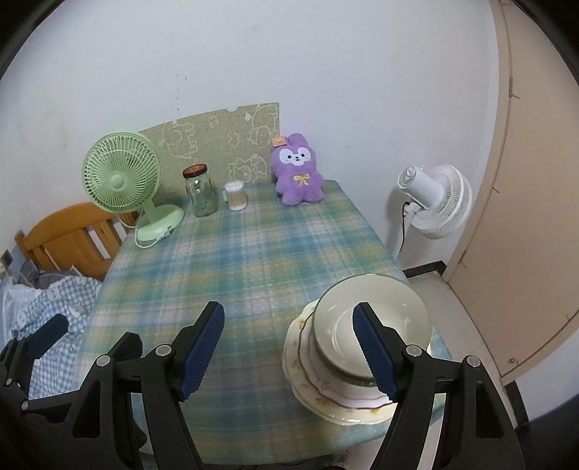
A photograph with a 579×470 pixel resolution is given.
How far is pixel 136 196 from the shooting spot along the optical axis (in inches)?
17.16

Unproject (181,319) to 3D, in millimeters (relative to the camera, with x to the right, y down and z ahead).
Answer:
(-195, 131, 359)

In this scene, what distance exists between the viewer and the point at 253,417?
235 millimetres

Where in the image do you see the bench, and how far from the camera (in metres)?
(231, 260), 0.468 metres

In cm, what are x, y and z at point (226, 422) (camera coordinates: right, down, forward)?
(-8.4, 23.9, 22.7)

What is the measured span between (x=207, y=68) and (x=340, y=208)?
0.565 m

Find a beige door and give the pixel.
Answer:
[535, 217]

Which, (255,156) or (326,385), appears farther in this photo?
(255,156)

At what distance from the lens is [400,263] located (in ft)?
3.840

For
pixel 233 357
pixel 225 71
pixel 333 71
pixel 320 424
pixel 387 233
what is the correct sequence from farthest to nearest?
pixel 387 233 > pixel 333 71 > pixel 225 71 > pixel 233 357 > pixel 320 424

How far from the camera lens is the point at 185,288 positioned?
41.3 centimetres

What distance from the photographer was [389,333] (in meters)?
0.085

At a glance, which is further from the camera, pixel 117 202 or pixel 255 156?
pixel 255 156

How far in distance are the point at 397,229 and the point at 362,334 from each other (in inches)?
39.85

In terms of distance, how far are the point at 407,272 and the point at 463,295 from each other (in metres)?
0.428

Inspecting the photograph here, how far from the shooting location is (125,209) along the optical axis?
456mm

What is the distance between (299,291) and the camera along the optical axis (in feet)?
1.307

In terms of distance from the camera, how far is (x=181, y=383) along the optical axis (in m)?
0.061

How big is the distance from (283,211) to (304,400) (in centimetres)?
47.5
